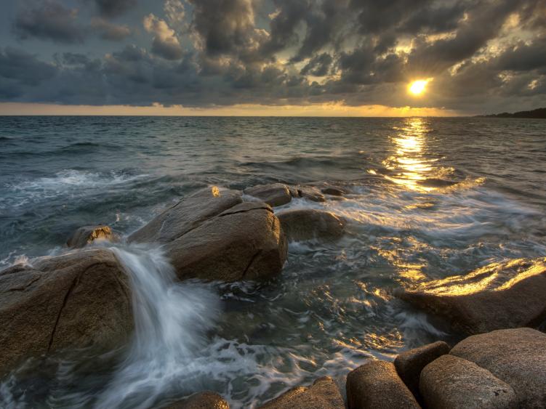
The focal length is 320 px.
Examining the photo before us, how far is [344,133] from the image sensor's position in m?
56.1

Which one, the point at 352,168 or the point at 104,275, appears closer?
the point at 104,275

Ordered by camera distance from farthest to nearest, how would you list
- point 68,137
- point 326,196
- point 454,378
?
point 68,137 > point 326,196 > point 454,378

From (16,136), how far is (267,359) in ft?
165

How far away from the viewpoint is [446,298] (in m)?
4.72

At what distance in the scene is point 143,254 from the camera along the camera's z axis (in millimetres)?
6100

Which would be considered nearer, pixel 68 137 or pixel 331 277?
pixel 331 277

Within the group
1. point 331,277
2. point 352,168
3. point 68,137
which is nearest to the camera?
point 331,277

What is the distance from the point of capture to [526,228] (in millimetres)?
9017

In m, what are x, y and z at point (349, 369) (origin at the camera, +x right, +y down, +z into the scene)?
(0.94, 2.06, 4.04)

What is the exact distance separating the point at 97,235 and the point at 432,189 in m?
12.8

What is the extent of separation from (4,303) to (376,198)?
36.5 feet

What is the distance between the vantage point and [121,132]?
50.5 m

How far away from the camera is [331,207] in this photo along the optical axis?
10.8 meters

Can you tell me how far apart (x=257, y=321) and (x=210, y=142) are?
3355 centimetres

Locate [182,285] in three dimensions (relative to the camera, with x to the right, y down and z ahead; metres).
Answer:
(-1.62, 1.45, 5.62)

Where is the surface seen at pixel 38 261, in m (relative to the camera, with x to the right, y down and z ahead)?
(-3.52, 0.86, 4.62)

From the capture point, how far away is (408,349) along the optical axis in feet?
14.4

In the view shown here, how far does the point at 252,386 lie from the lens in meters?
3.83

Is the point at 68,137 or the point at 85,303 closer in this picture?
the point at 85,303

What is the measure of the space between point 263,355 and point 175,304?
5.93 ft

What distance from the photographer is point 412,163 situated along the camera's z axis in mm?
21694

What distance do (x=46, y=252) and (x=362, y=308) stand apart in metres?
7.31
